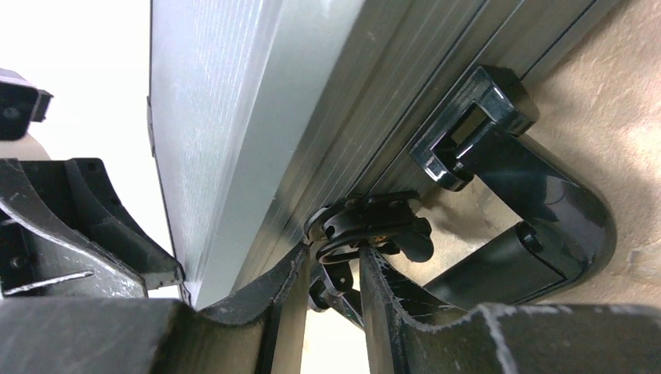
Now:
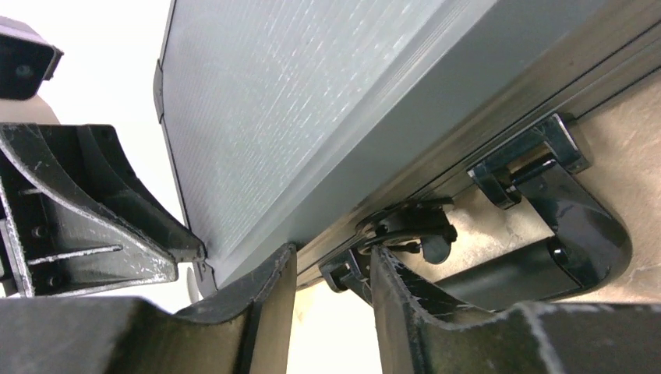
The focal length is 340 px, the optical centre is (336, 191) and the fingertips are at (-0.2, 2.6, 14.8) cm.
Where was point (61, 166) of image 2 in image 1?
[39, 196]
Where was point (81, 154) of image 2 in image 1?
[69, 187]
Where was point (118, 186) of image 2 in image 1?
[102, 214]
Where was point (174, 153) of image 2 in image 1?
[163, 184]
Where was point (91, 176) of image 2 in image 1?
[77, 206]
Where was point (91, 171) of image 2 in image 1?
[77, 202]
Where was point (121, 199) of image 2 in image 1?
[103, 227]
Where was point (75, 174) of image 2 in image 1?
[61, 206]
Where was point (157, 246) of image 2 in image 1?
[126, 268]
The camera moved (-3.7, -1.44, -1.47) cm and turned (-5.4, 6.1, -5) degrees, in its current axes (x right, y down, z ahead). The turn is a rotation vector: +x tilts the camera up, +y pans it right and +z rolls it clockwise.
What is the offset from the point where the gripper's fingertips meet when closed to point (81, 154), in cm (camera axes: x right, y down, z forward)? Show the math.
Same point in image 1: (69, 187)
Lens distortion: small
Without the rotation = (69, 187) rotated by (5.4, -6.1, 5) degrees = (5, 125)
Disparity in x = 5 − 81 = -76 px
Pixels from centre = 5 − 336 = -331 px
Depth = (focal length × move right − pixels from centre × move ahead) ÷ disparity = (340 × (-3.7) − (-331) × (-1.47)) ÷ (-76) = (-1258 − 486.57) ÷ (-76) = -1744.57 ÷ (-76) = 23.0 cm
Right of the camera ≈ -17.6 cm
Down from the camera ≈ -2.6 cm
From the fingertips = (right, down, depth) − fingertips = (-17.6, -2.6, 23.0) − (-0.2, 2.6, 14.8) = (-17.4, -5.2, 8.2) cm
Between the fingers? no
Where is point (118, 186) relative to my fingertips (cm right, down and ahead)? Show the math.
Same point in image 1: (102, 214)
Lens distortion: small
Without the rotation = (102, 214) rotated by (5.4, -6.1, 5) degrees = (44, 159)
Disparity in x = 44 − 118 = -74 px
Pixels from centre = 44 − 336 = -292 px
Depth = (focal length × move right − pixels from centre × move ahead) ÷ disparity = (340 × (-3.7) − (-292) × (-1.47)) ÷ (-74) = (-1258 − 429.24) ÷ (-74) = -1687.24 ÷ (-74) = 22.8 cm
Right of the camera ≈ -14.8 cm
Down from the camera ≈ -0.4 cm
From the fingertips = (right, down, depth) − fingertips = (-14.8, -0.4, 22.8) − (-0.2, 2.6, 14.8) = (-14.6, -3.0, 8.0) cm
Between the fingers? no
